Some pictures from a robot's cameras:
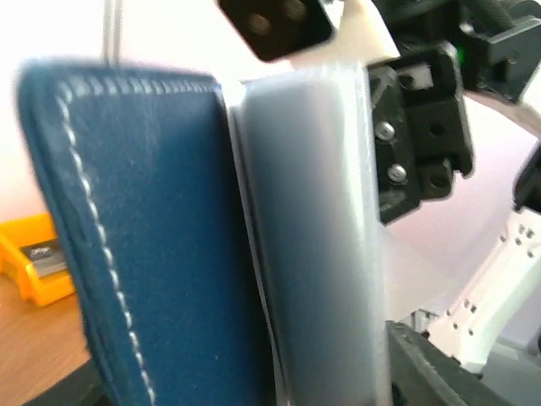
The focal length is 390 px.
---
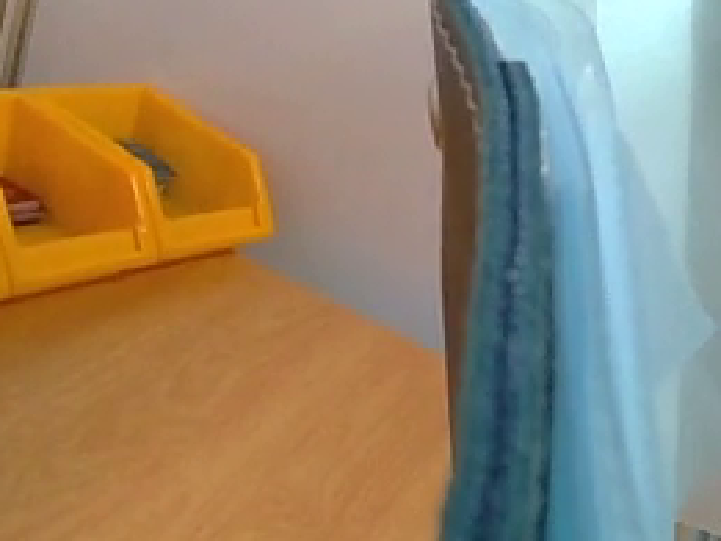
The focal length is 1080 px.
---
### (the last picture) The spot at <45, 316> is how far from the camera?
74.4 centimeters from the camera.

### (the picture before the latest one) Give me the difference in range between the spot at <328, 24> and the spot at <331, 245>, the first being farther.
Around 8.9 centimeters, I think.

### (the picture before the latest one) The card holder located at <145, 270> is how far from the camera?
5.5 centimeters, roughly.

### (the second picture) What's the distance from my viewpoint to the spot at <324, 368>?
The camera is 78.8 centimeters from the spot at <324, 368>.

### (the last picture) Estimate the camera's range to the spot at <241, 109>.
91.8 centimeters, roughly.

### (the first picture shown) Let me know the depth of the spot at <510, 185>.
About 68.0 centimeters from the camera.

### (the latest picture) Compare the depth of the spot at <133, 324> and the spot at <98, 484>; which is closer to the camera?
Closer: the spot at <98, 484>

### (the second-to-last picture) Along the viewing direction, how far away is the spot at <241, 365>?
Depth: 7.8 centimeters.

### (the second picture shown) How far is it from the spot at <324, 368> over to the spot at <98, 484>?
Roughly 21.1 centimeters in a straight line.

